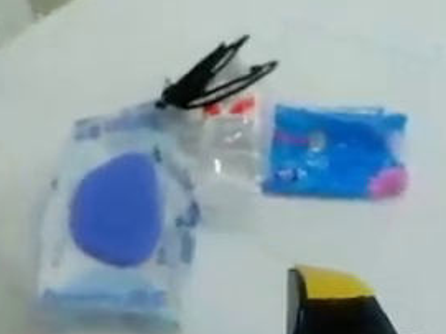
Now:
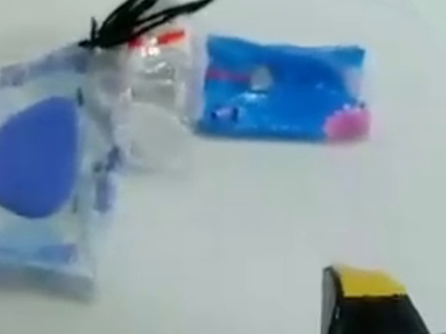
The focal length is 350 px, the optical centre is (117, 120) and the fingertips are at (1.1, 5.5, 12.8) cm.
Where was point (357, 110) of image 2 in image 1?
[398, 171]
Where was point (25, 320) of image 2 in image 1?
out of view
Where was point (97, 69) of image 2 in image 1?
[172, 129]
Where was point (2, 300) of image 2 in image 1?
out of view
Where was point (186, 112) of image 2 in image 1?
[257, 174]
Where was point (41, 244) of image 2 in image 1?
[132, 290]
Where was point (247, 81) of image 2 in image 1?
[306, 143]
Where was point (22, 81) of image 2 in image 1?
[98, 135]
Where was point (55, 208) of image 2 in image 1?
[142, 258]
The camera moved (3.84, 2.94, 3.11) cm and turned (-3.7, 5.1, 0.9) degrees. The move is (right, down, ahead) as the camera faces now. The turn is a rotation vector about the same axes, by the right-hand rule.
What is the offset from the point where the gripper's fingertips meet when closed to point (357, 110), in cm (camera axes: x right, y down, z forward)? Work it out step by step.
Match in image 1: (398, 171)
Lens distortion: too large to triangulate
Estimated depth ≈ 20.5 cm
Right of the camera ≈ 17.0 cm
Down from the camera ≈ -0.7 cm
Offset = (right, down, depth) - fingertips = (17.0, -0.7, 20.5) - (1.1, 5.5, 12.8) = (15.9, -6.2, 7.7) cm
Between the fingers? no
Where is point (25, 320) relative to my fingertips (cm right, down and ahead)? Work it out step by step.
Match in image 1: out of view, so can't triangulate
Estimated depth ≈ 17.2 cm
Right of the camera ≈ -5.3 cm
Down from the camera ≈ 11.5 cm
Offset = (right, down, depth) - fingertips = (-5.3, 11.5, 17.2) - (1.1, 5.5, 12.8) = (-6.4, 6.0, 4.4) cm
Between the fingers? no
